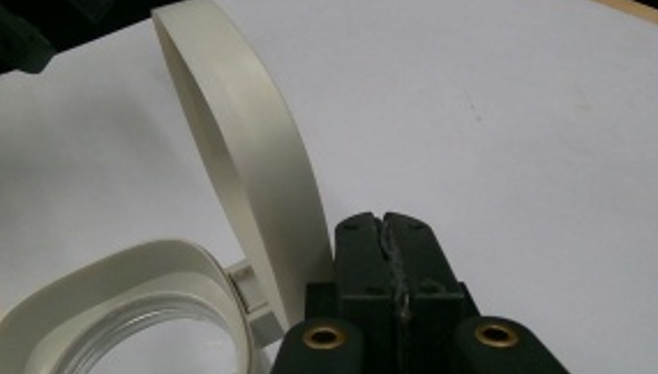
Which one is closer up, the point at (12, 54) or the point at (377, 174)?
point at (12, 54)

What's the distance to the point at (24, 33) from the camera position? (Unit: cm) Number only.
25.2

Would the point at (35, 33) be farther from the viewpoint than the point at (8, 215)? Reply YES or NO.
NO

How far is the point at (317, 118) from where the picture was taken? (Unit: cm) Number only.
36.7

Please verify whether the lens is less than 70 cm from the point at (504, 79). Reply YES or NO.
YES

